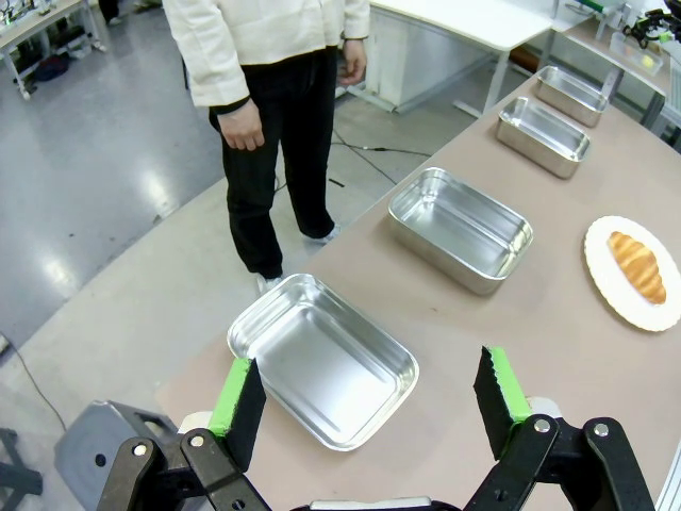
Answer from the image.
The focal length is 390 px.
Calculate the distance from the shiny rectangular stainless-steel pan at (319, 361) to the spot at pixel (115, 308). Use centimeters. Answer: About 140.1 cm, straight-line.
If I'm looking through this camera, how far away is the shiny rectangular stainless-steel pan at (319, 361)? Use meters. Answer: It's about 0.440 m away.
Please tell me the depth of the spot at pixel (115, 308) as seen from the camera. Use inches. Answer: It's about 57.8 in away.
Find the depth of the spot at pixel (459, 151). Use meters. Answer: 0.656 m from the camera.
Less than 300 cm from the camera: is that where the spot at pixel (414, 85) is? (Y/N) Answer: Y.
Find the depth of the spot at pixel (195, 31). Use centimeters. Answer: I'd say 57.5 cm.
